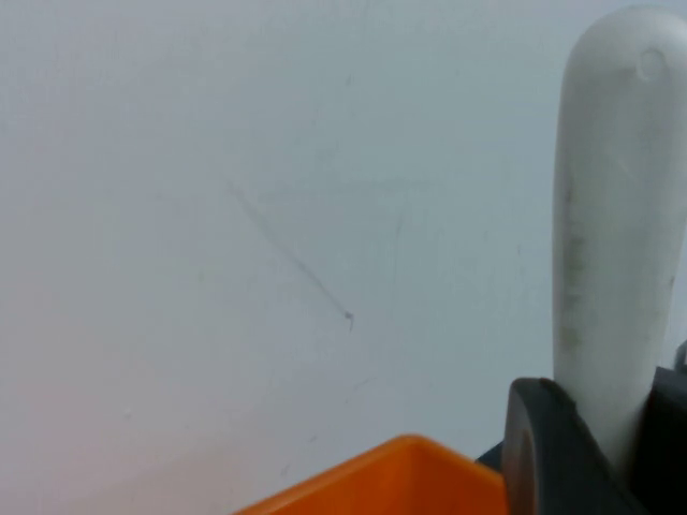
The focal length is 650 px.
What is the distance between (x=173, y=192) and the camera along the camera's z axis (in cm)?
24.8

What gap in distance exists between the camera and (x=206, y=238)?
26.0 centimetres

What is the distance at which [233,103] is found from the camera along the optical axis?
10.17 inches

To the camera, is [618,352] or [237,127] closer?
[618,352]

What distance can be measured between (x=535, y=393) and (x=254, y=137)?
7.43 inches

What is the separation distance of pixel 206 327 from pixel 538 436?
19.3cm

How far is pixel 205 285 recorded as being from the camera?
0.262 metres

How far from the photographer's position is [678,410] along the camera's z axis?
9.8 centimetres

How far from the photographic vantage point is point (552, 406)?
9.9 centimetres

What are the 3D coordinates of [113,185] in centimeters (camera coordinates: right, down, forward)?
(-8.1, -2.9, 23.4)

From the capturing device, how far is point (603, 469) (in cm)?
8.3

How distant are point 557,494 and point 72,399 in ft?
0.659

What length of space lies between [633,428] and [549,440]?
0.084ft

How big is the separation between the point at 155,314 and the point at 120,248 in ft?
0.096

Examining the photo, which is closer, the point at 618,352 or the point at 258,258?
the point at 618,352

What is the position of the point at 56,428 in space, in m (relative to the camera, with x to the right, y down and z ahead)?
(-0.101, 0.058, 0.234)

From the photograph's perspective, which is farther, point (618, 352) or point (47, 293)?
point (47, 293)

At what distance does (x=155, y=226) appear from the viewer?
246 mm

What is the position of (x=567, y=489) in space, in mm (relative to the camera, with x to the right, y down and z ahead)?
(28, 27, 79)

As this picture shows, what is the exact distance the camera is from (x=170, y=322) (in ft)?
0.835
